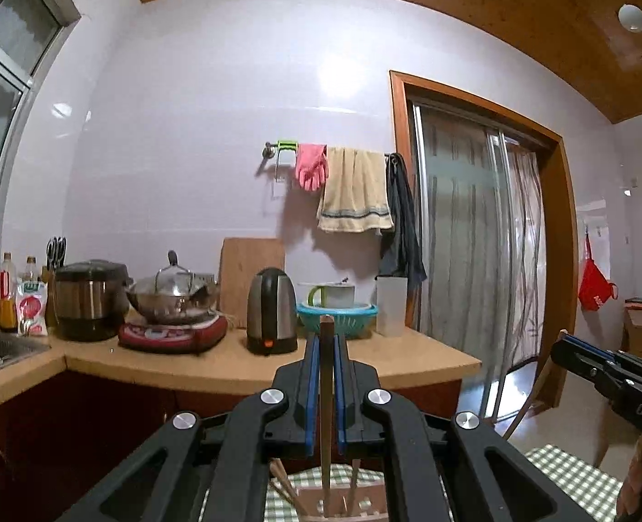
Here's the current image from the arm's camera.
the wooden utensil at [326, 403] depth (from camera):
10.8 centimetres
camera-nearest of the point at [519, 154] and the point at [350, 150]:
the point at [350, 150]
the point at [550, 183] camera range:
157.5 centimetres
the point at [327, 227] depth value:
110.5 centimetres
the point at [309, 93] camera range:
119.1 centimetres
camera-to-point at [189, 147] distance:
110.2 centimetres
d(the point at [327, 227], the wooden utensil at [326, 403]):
101.6 centimetres
